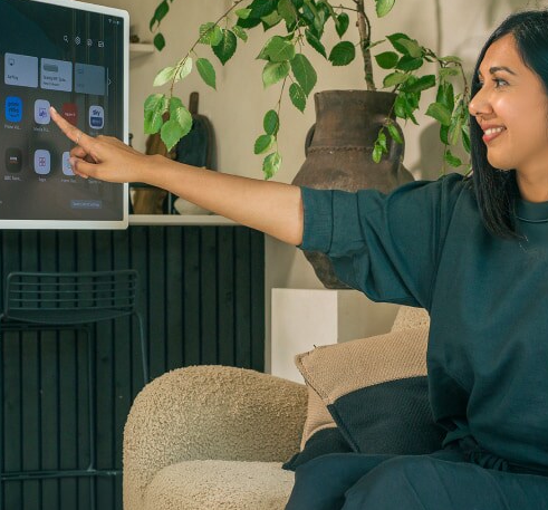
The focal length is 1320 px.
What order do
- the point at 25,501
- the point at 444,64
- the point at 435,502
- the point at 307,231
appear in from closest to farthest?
the point at 435,502 → the point at 307,231 → the point at 444,64 → the point at 25,501

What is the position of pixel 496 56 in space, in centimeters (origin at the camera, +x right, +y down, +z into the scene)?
(32, -29, 195)

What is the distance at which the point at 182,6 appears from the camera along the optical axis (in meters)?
4.92

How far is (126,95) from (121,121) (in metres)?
0.04

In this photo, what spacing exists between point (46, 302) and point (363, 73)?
1.16 m

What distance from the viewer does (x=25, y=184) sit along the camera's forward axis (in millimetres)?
1925

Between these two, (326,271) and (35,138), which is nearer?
(35,138)

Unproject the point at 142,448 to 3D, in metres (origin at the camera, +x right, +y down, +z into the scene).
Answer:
(-0.25, 0.37, 2.54)

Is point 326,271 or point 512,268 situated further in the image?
point 326,271

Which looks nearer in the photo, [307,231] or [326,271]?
[307,231]

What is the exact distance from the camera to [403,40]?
3.00 metres

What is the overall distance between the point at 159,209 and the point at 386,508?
320cm

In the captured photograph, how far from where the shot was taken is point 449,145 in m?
2.98

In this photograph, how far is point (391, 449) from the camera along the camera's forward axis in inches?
84.9

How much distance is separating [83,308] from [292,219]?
78.1 inches

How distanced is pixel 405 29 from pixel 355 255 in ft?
5.07

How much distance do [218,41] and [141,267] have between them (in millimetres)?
1575

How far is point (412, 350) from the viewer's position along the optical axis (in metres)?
2.47

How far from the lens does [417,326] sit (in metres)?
2.67

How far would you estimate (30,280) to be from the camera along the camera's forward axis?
164 inches

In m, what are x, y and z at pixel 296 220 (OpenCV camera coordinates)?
(0.03, -0.05, 2.06)

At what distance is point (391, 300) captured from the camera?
2.13 meters

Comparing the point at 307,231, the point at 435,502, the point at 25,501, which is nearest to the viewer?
the point at 435,502
